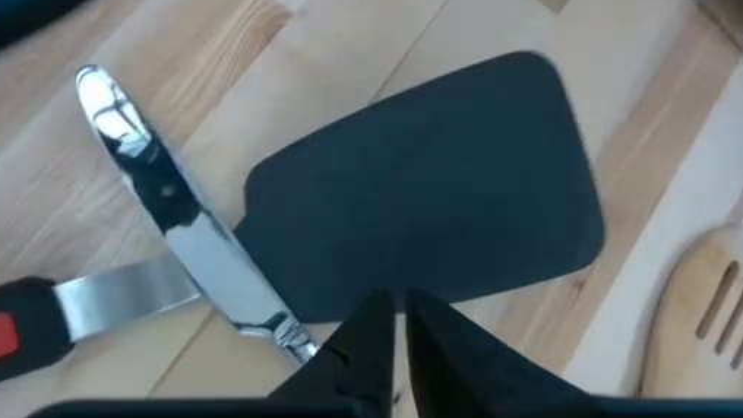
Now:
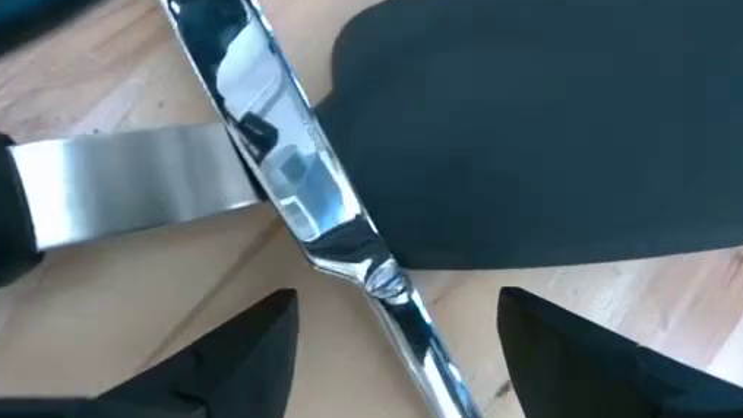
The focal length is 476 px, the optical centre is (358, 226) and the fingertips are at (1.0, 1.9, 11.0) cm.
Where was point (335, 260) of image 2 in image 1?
[254, 326]
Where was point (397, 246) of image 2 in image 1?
[300, 312]
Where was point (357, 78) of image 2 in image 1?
[262, 204]
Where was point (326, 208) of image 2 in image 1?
[246, 294]
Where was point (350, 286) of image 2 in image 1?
[264, 341]
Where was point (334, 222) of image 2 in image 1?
[252, 302]
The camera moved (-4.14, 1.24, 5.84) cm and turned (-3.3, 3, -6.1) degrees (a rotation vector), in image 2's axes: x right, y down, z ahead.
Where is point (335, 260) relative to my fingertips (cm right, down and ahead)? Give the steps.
In image 1: (254, 326)
Lens distortion: small
Corrected for the turn = (254, 326) rotated by (3.3, -3, 6.1) degrees = (220, 286)
Disparity in x = 220 - 335 = -115 px
Pixels from centre = 220 - 358 = -138 px
Depth = (focal length × move right - pixels from centre × move ahead) / disparity = (476 × (-4.14) - (-138) × 5.84) / (-115) = (-1970.64 - (-805.92)) / (-115) = -1164.72 / (-115) = 10.1 cm
Right of the camera = (x - centre x) × depth / focal length = (335 - 358) × 10.1 / 476 = -0.5 cm
Down from the camera = (y - centre y) × depth / focal length = (260 - 226) × 10.1 / 476 = 0.7 cm
Offset = (right, down, depth) - fingertips = (-0.5, 0.7, 10.1) - (1.0, 1.9, 11.0) = (-1.5, -1.2, -0.9) cm
Between the fingers? maybe
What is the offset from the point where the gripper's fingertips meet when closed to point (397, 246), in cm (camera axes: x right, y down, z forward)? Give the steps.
In image 1: (300, 312)
Lens distortion: small
Corrected for the turn = (300, 312) rotated by (3.3, -3, 6.1) degrees = (268, 277)
Disparity in x = 268 - 397 = -129 px
Pixels from centre = 268 - 358 = -90 px
Depth = (focal length × move right - pixels from centre × move ahead) / disparity = (476 × (-4.14) - (-90) × 5.84) / (-129) = (-1970.64 - (-525.6)) / (-129) = -1445.04 / (-129) = 11.2 cm
Right of the camera = (x - centre x) × depth / focal length = (397 - 358) × 11.2 / 476 = 0.9 cm
Down from the camera = (y - centre y) × depth / focal length = (246 - 226) × 11.2 / 476 = 0.5 cm
Offset = (right, down, depth) - fingertips = (0.9, 0.5, 11.2) - (1.0, 1.9, 11.0) = (-0.1, -1.4, 0.2) cm
Between the fingers? maybe
